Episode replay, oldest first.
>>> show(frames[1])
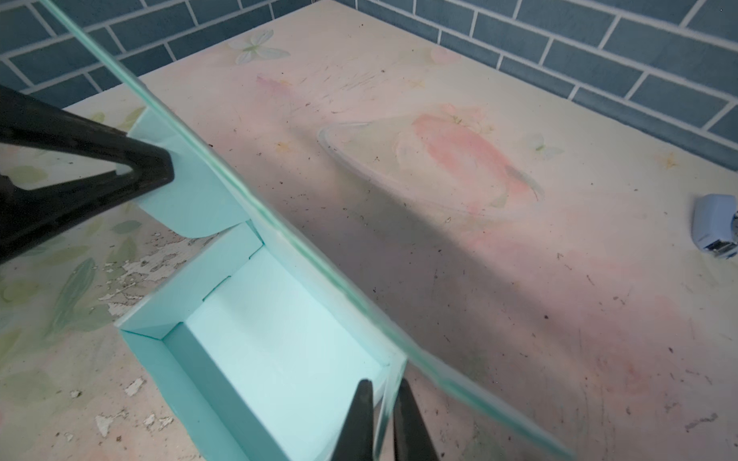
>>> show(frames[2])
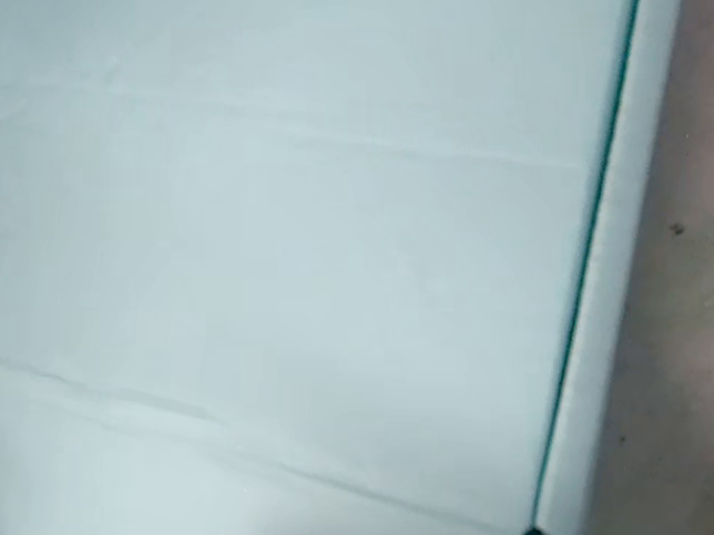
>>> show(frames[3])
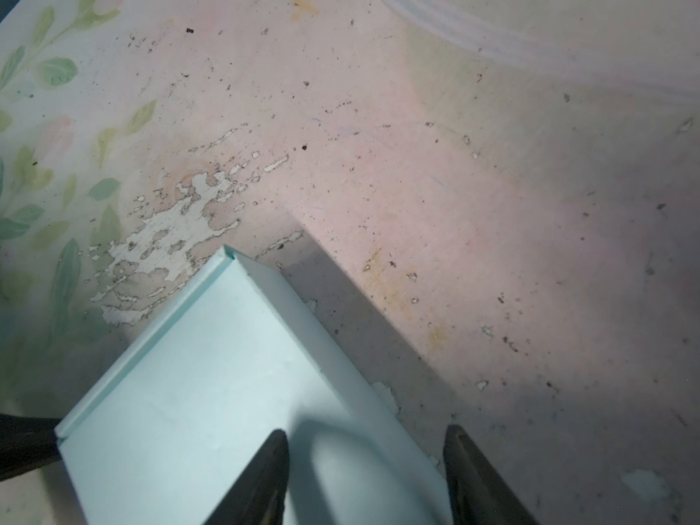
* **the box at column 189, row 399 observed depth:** 110 mm.
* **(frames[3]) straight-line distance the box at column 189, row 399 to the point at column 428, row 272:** 109 mm.
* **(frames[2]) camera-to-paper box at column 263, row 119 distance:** 131 mm.
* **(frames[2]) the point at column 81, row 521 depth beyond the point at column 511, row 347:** 21 mm.
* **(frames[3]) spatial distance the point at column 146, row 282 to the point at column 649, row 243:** 256 mm.
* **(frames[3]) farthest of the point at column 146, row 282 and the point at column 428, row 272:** The point at column 146, row 282.
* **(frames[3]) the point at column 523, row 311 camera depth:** 124 mm.
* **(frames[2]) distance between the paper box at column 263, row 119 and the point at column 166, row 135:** 20 mm.
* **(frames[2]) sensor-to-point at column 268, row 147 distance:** 130 mm.
